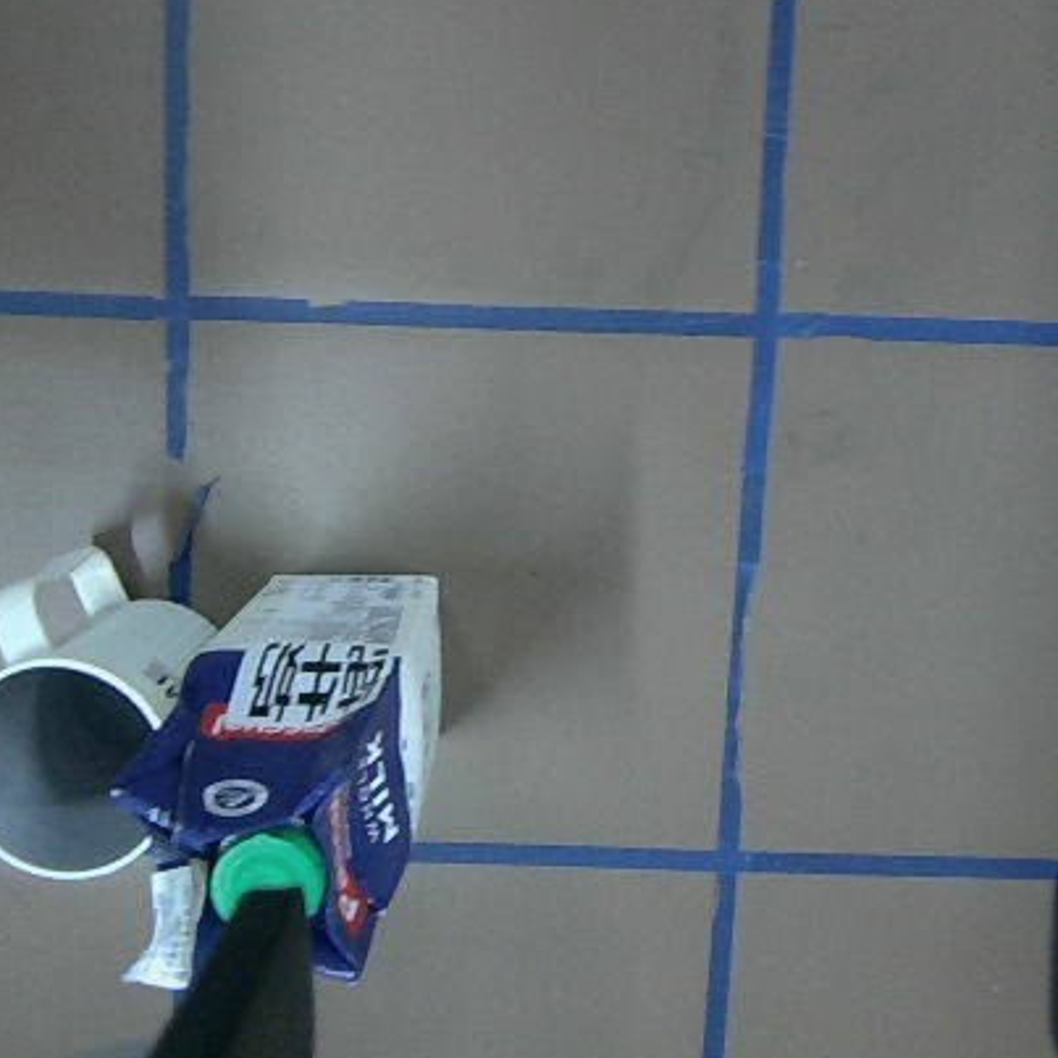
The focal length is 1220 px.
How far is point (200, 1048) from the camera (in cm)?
11.1
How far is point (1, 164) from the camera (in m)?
0.50
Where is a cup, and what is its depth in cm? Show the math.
Pixel: (95, 657)
Edges: (23, 871), (115, 572)
Size in pixels = √((115 - 23)² + (871 - 572)²) = 313 px
Actual size ≈ 12.1 cm
Depth = focal length · actual size / size in pixels = 1220 · 12.1 / 313 = 47.2 cm
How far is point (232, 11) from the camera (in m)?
0.49
